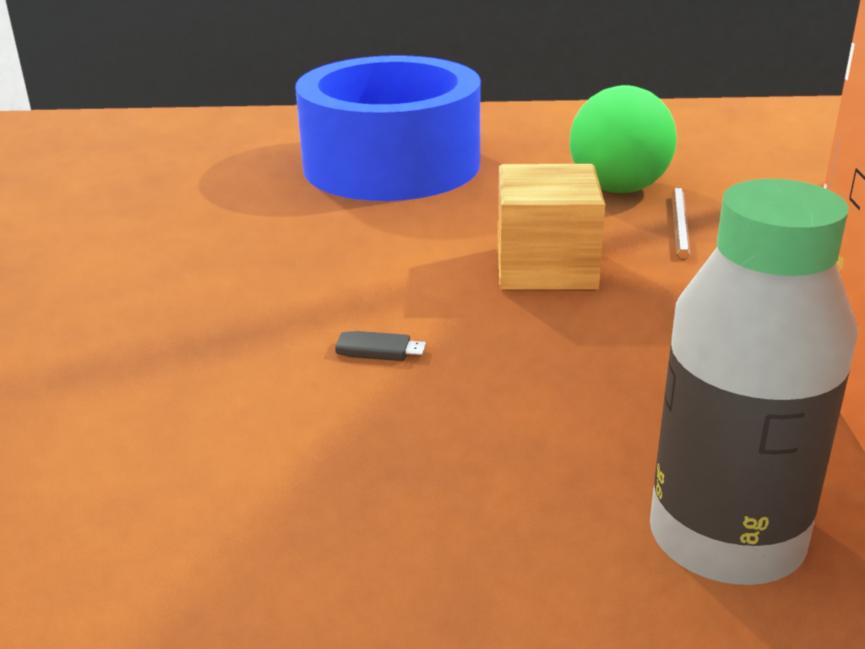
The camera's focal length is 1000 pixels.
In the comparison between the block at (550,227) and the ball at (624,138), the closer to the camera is the block.
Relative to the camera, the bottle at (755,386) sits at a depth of 0.252 m.
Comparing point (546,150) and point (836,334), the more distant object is point (546,150).
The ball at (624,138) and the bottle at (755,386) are 0.261 m apart.
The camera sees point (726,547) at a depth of 0.280 m.
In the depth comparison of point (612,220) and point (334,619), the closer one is point (334,619).
